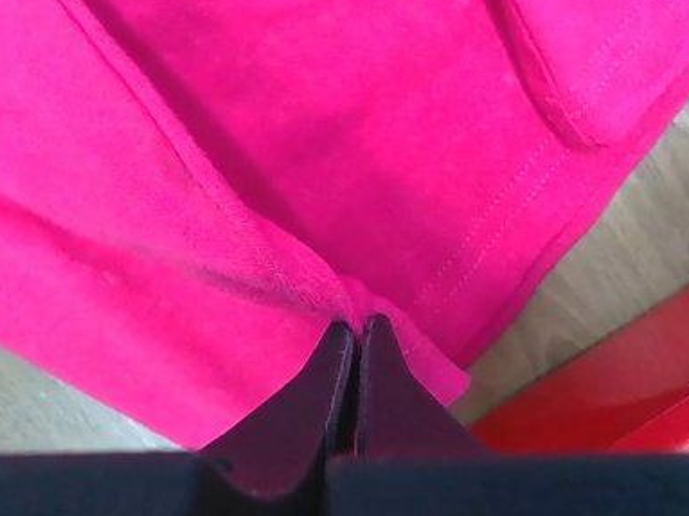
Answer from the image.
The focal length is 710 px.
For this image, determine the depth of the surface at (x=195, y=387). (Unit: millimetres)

208

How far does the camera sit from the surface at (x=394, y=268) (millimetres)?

204

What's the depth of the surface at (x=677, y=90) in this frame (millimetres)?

188

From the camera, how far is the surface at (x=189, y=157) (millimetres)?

176

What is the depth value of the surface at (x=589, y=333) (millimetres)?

216

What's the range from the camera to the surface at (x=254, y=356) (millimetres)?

209

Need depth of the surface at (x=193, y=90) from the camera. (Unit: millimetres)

186

